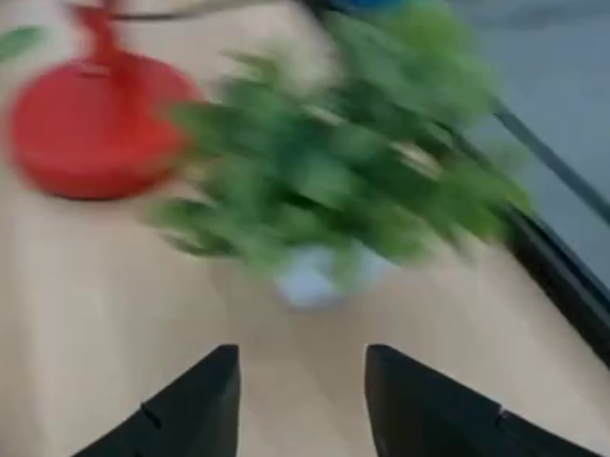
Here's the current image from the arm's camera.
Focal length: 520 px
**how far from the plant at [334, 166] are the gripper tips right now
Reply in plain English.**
The gap between the jaw tips and the plant at [334, 166] is about 3.8 inches.

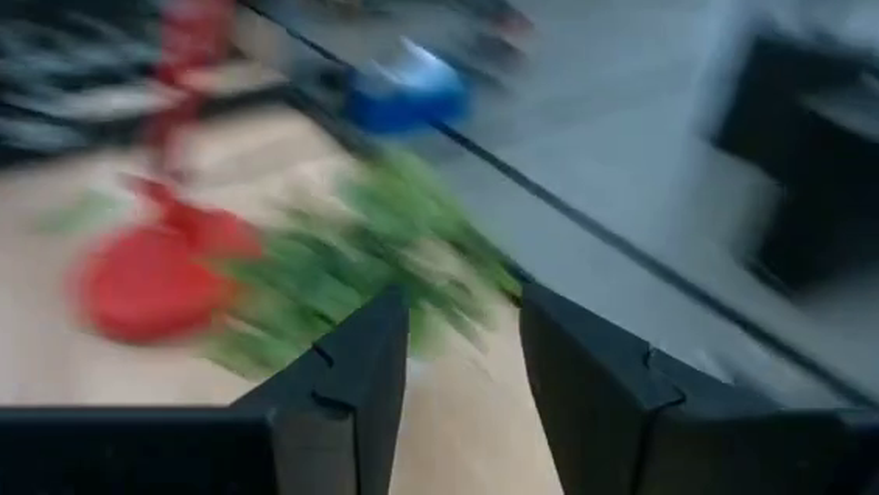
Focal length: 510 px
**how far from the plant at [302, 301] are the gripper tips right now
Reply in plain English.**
The gap between the jaw tips and the plant at [302, 301] is about 5.9 inches.

